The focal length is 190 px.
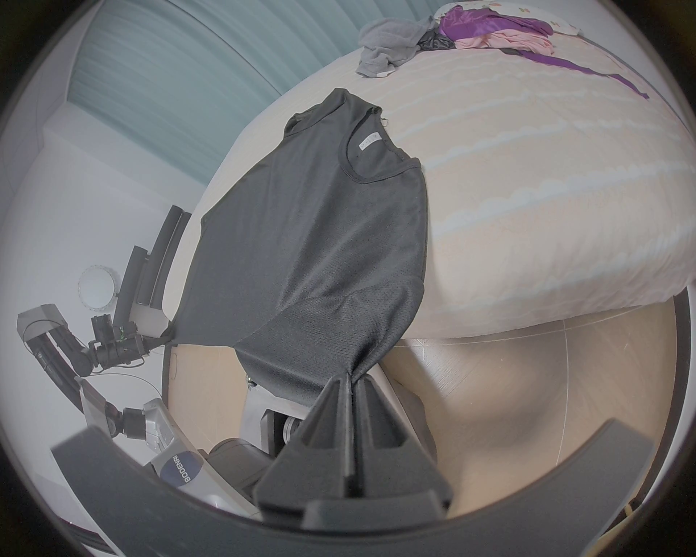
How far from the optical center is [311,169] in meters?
0.261

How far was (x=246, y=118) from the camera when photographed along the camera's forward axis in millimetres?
1279

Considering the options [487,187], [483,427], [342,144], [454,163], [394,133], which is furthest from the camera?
[483,427]

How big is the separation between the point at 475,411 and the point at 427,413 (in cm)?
13.1

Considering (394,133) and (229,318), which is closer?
(394,133)

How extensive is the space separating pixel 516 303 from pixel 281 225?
0.284 metres

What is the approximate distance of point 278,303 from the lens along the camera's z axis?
0.216 m

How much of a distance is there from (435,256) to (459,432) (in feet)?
1.716

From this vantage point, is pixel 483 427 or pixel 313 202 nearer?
pixel 313 202

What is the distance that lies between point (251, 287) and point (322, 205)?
0.508 ft

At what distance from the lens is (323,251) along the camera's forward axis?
18.9cm

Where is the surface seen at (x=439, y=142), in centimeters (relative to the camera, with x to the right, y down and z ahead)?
(9.9, -14.6, 16.3)

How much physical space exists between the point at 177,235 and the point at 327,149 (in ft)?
7.888

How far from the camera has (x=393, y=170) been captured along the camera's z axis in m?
0.176

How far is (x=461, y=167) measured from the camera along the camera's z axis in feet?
0.467

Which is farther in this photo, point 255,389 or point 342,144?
point 255,389

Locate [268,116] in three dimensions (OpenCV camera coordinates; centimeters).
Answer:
(-40.7, -82.8, 73.4)

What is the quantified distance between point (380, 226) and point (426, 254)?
4.8cm

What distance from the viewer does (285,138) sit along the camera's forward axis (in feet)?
1.213

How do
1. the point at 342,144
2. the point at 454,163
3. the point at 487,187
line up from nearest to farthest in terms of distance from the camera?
the point at 487,187, the point at 454,163, the point at 342,144

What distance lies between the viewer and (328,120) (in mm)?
300

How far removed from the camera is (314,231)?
19.6cm

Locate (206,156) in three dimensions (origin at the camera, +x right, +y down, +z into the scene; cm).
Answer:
(-163.7, -141.4, 161.8)
